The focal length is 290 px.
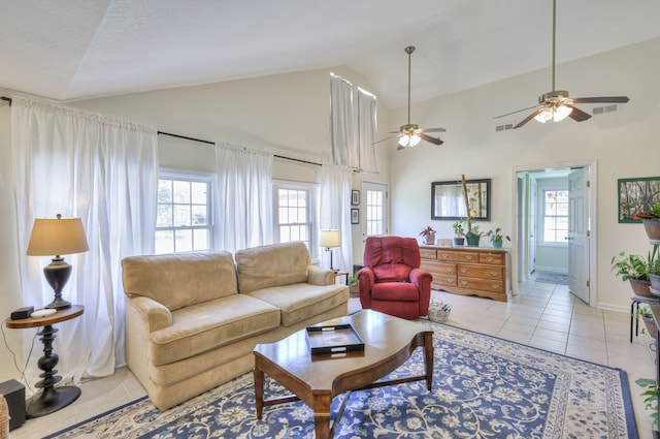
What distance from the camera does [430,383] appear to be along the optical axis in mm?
2215

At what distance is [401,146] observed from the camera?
4293 mm

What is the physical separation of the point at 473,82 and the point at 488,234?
8.82ft

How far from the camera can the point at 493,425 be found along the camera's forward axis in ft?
6.19

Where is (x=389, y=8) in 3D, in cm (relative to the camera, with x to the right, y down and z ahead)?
(58, -208, 290)

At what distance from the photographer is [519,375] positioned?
8.04ft

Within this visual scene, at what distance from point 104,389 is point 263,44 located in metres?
3.14

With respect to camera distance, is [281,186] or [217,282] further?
[281,186]

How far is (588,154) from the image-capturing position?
427 centimetres

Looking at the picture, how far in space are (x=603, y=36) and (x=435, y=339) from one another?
449cm

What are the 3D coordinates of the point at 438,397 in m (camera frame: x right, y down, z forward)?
(0.81, 1.31, 2.18)

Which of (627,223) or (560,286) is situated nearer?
(627,223)

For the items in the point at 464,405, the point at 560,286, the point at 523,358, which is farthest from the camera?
the point at 560,286

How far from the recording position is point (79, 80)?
208 cm

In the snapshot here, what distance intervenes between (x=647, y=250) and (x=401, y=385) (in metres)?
4.03

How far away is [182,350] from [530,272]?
721 centimetres

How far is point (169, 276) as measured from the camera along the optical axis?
269 centimetres

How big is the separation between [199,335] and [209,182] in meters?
1.96

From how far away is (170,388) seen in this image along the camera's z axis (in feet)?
6.82

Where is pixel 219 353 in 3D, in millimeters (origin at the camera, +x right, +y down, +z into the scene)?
(-878, 1062, 2326)

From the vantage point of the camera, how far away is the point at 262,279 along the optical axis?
3.40 meters

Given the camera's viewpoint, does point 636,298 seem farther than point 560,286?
No

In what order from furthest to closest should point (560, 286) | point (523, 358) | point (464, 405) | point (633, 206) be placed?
point (560, 286), point (633, 206), point (523, 358), point (464, 405)
